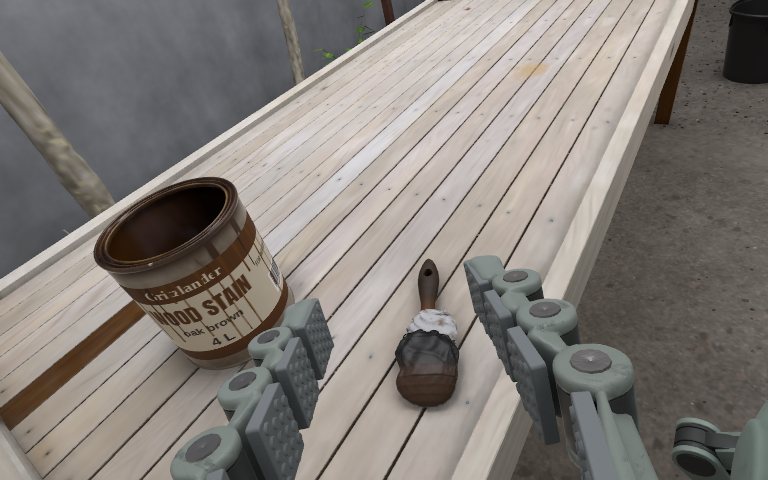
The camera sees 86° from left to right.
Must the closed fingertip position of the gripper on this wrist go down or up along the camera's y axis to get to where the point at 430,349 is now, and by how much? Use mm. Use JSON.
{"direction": "down", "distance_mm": 91}

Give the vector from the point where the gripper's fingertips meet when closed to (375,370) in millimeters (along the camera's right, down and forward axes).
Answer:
(-15, 123, 337)

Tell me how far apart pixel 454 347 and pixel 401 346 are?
6.0cm

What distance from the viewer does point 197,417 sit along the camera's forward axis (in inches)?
19.40

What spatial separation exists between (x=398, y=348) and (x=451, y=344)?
0.199ft

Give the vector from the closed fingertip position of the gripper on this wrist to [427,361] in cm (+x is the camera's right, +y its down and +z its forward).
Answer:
(4.3, 10.2, 30.2)

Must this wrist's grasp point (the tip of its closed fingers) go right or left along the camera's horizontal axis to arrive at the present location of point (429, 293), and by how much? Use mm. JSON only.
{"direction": "right", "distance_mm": 53}

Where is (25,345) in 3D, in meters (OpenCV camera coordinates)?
(-0.576, 0.170, 0.661)

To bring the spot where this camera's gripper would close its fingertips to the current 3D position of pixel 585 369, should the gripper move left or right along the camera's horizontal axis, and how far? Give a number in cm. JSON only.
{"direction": "right", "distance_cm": 3.5}

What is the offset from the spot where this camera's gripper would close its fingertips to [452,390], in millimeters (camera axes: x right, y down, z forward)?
(67, 127, 283)

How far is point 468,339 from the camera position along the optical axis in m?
0.49

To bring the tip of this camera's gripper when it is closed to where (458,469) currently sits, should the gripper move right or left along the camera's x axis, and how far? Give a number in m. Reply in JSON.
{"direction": "right", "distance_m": 0.061}

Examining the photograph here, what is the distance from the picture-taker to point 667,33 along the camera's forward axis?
3.094 feet

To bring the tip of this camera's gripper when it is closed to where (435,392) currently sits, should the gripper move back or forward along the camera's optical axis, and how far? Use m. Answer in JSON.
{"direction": "forward", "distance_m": 0.282}

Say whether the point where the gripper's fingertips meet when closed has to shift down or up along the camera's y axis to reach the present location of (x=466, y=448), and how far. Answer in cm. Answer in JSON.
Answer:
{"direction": "down", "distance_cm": 16.0}

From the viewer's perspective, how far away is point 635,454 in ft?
0.23

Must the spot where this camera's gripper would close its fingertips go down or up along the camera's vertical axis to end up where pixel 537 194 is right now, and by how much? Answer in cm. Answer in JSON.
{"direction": "up", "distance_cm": 10.3}

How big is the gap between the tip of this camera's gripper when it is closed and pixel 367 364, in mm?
366

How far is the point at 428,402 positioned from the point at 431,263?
7.73 inches

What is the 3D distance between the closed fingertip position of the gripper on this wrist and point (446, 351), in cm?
32.6
